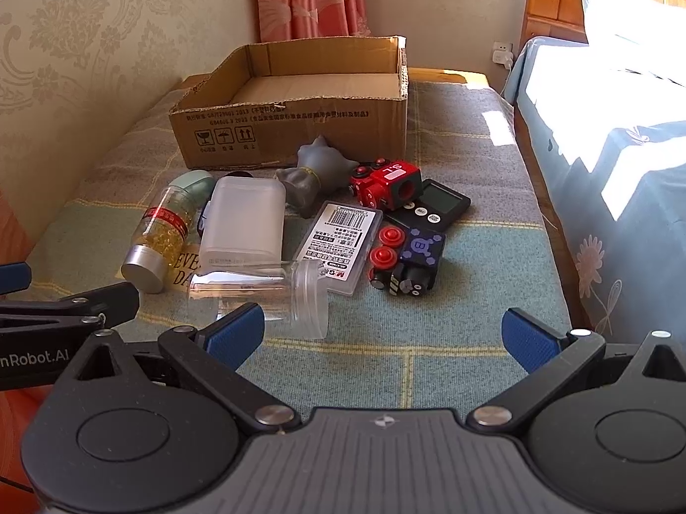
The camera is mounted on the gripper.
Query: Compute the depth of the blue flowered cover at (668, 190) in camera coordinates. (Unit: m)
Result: 0.543
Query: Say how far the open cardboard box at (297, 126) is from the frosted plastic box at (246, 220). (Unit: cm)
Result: 12.6
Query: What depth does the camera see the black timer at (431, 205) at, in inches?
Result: 13.2
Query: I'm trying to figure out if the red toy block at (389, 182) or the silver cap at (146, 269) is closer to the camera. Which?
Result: silver cap
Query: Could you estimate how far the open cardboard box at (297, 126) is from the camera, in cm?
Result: 35.3
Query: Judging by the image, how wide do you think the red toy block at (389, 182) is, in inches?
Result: 2.4
